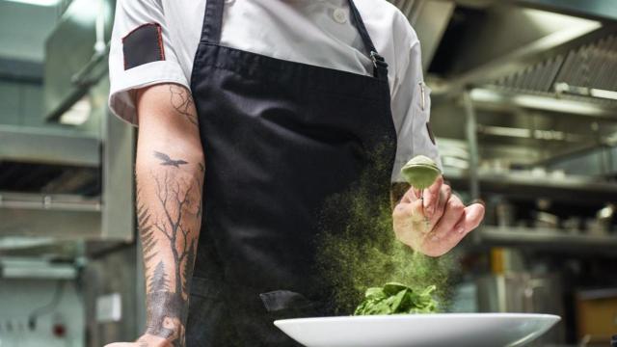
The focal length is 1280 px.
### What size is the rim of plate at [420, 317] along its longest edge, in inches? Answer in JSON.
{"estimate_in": 11.8}

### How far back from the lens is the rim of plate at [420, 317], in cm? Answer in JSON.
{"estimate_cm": 126.7}

